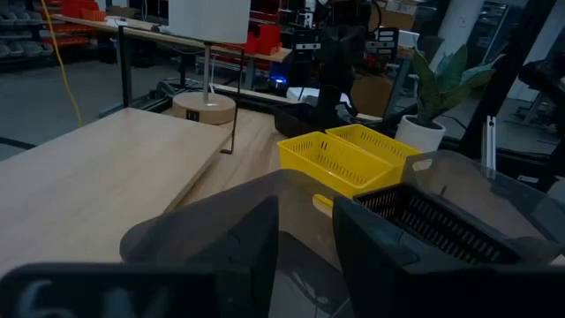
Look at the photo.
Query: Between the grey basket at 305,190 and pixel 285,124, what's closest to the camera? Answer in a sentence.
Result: Weighing the grey basket at 305,190 against pixel 285,124 for camera distance, the nearer is the grey basket at 305,190.
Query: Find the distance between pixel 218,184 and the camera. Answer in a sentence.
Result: In this image, the depth of pixel 218,184 is roughly 42.5 centimeters.
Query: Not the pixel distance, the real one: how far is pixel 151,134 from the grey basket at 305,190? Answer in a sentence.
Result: As the crow flies, pixel 151,134 to the grey basket at 305,190 is 26.0 centimeters.
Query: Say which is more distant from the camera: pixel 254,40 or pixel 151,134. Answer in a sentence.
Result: Of pixel 254,40 and pixel 151,134, the one sitting further away is pixel 254,40.
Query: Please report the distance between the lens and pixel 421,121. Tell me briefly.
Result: Pixel 421,121 lies at roughly 64.9 centimeters from the camera.
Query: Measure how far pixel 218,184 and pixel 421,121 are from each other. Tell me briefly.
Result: Going straight from pixel 218,184 to pixel 421,121 covers 48.4 centimeters.
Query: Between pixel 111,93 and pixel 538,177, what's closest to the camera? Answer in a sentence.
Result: Of pixel 111,93 and pixel 538,177, the lower depth value goes to pixel 538,177.
